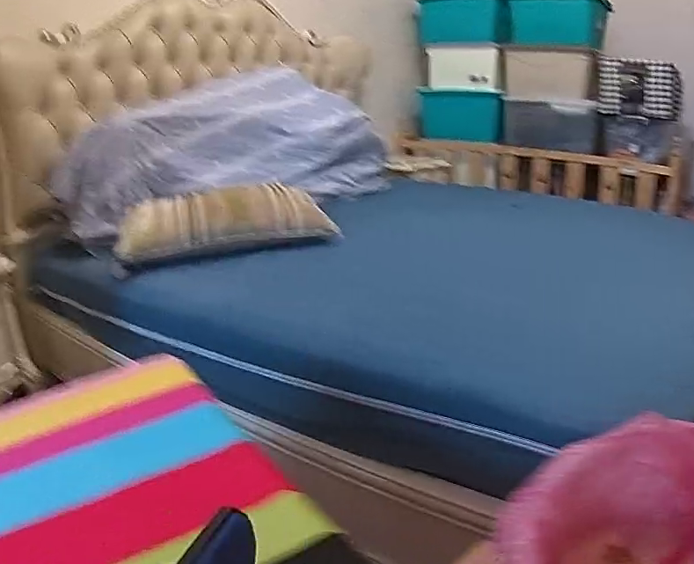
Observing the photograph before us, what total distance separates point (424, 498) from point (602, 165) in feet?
8.553

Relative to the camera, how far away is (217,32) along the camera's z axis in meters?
2.183

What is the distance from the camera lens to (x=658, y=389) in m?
0.622

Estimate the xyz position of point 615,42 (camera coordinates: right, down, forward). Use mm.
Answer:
(1810, -1823, 3337)

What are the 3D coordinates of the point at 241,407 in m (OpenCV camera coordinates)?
(-0.191, 0.213, 0.929)

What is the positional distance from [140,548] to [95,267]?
1266 mm

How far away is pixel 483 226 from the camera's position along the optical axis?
153.7 cm

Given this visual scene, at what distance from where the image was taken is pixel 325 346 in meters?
0.816

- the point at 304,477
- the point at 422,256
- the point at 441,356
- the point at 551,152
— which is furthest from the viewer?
the point at 551,152

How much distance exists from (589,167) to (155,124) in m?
2.340

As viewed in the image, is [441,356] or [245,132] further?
[245,132]

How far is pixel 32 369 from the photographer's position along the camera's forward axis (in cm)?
156.6

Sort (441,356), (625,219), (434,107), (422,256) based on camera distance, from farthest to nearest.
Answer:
(434,107)
(625,219)
(422,256)
(441,356)

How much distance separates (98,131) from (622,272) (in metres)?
1.527

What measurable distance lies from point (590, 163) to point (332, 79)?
1.495 meters

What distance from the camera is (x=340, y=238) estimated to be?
4.640ft

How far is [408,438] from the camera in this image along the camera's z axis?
2.342 feet

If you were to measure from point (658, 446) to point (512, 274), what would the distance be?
2.817 ft

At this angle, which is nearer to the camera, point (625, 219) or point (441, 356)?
point (441, 356)

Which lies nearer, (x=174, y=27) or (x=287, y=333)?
(x=287, y=333)

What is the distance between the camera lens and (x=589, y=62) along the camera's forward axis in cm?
270.9

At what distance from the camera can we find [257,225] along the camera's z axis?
1.304 m

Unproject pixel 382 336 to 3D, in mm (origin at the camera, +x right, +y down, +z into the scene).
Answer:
(53, 83, 824)
